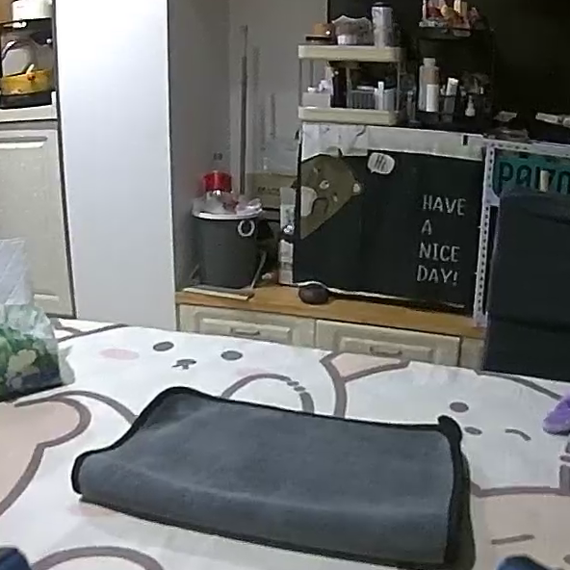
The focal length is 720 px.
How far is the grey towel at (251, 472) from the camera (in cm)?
57.8
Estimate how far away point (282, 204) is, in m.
2.576
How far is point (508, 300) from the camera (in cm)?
132.7
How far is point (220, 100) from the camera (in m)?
2.543
